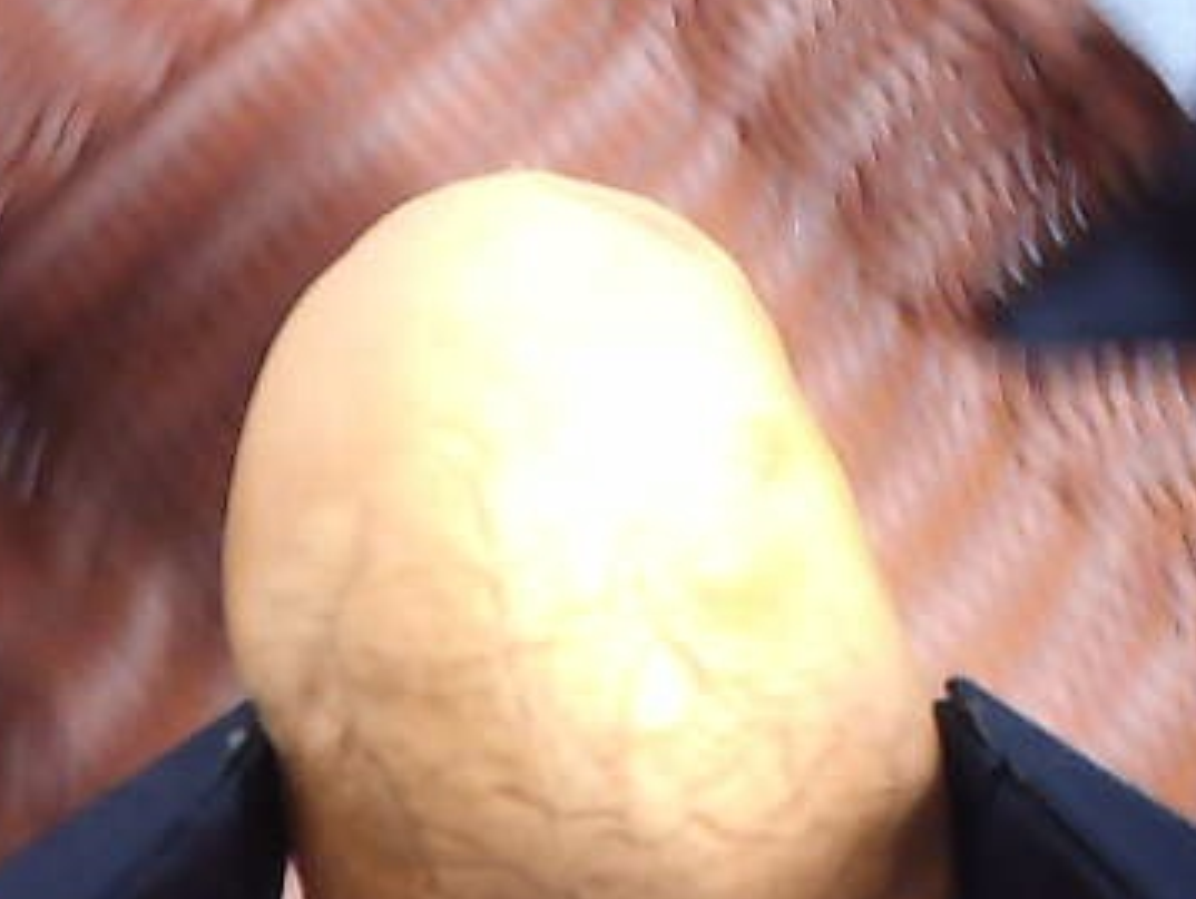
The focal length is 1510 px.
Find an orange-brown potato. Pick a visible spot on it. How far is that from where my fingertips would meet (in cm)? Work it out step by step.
Where the fingertips would meet: at (615, 736), depth ≈ 13.3 cm
Orange-brown potato: at (576, 693), depth ≈ 11.9 cm
Ahead = object depth − fingertip depth = 11.9 − 13.3 = -1.4 cm
Right of the fingertips ≈ -0.3 cm
Down from the fingertips ≈ -0.6 cm
Straight-line distance = √(ahead² + right² + down²) = √((-1.4)² + (-0.3)² + (-0.6)²) = 1.6 cm
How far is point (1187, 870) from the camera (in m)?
0.112
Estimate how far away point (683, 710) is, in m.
0.121
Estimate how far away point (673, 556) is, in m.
0.123
